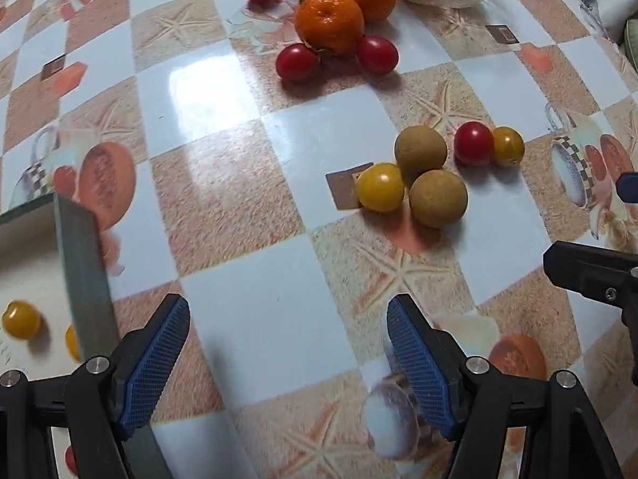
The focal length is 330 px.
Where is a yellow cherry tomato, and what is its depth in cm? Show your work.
Pixel: (381, 182)
Opposite edges: (355, 188), (404, 188)
Apparent span = 404 - 355 = 49 px
True span ~ 2.1 cm
Distance = focal length * true span / apparent span = 330 * 2.1 / 49 = 14.1 cm
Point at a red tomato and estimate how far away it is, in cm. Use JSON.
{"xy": [473, 139], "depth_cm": 13.9}
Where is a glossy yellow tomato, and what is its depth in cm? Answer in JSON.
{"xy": [21, 320], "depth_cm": 12.2}
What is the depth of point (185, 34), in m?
0.189
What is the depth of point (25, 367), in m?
0.131
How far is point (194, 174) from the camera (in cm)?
16.0
